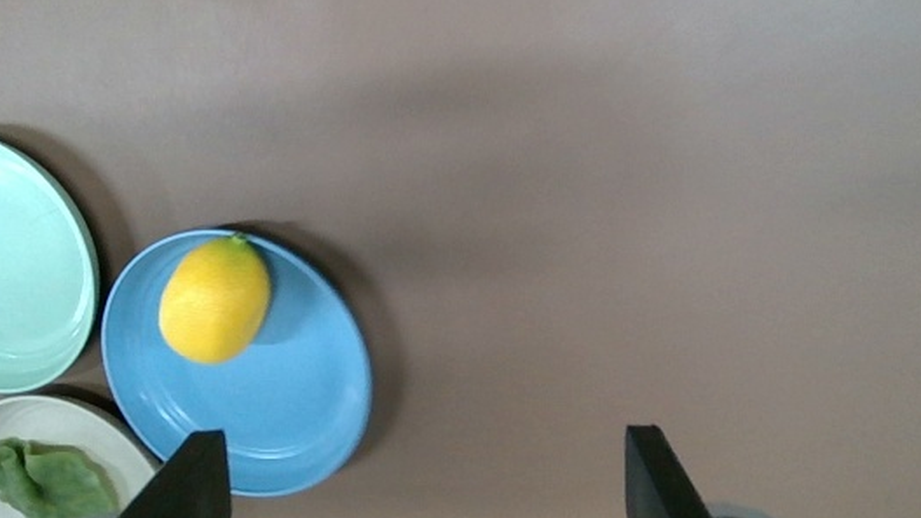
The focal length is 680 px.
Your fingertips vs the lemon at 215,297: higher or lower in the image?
lower
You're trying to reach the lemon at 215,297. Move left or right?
left
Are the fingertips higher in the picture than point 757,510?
yes
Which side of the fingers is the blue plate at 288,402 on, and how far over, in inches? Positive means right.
-4.7
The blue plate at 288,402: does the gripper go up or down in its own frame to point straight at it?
down
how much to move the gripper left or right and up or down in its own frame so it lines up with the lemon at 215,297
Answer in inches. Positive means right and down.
(-5.8, 1.4)
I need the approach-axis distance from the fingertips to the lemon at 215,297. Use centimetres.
25.2
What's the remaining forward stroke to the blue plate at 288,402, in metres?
0.305
